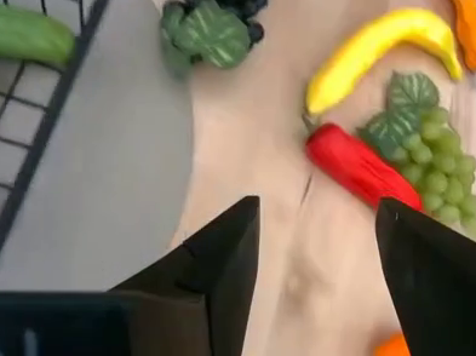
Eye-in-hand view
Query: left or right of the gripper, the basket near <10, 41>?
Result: Left.
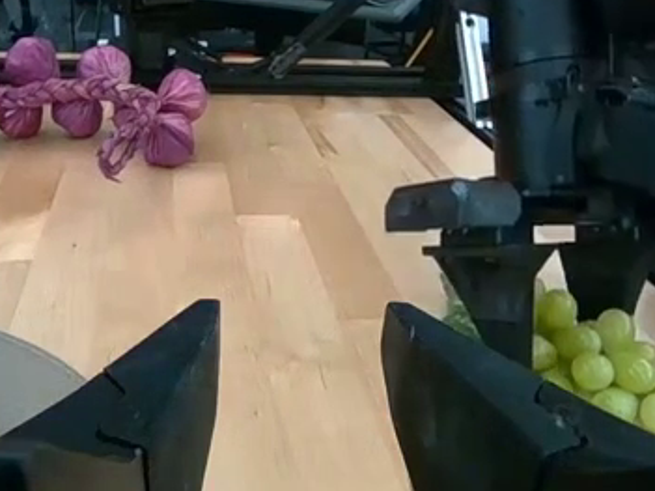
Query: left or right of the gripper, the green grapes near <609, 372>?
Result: Right.
